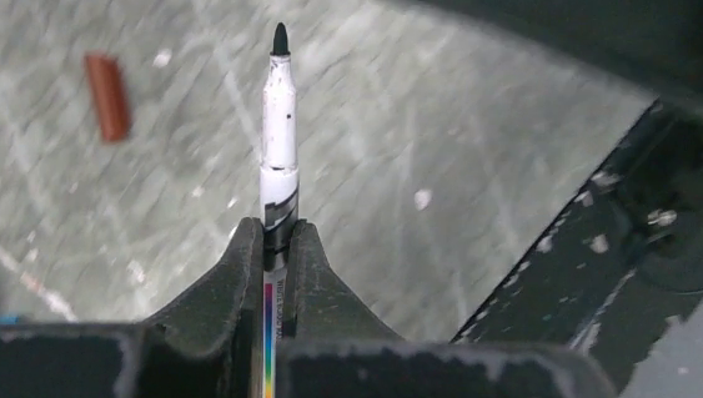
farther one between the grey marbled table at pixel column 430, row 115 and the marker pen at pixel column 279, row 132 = grey marbled table
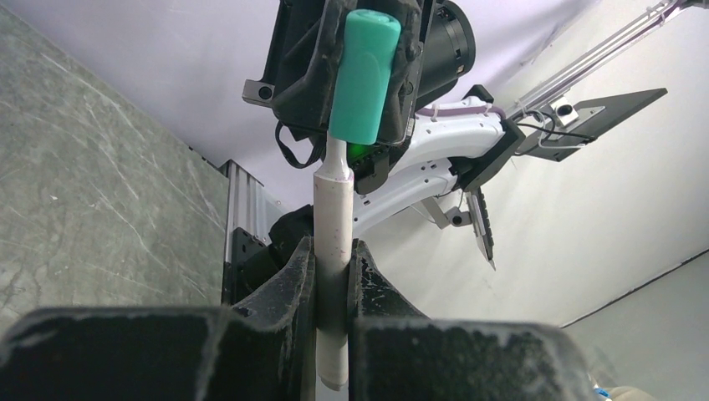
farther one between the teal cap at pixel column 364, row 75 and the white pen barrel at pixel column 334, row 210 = white pen barrel
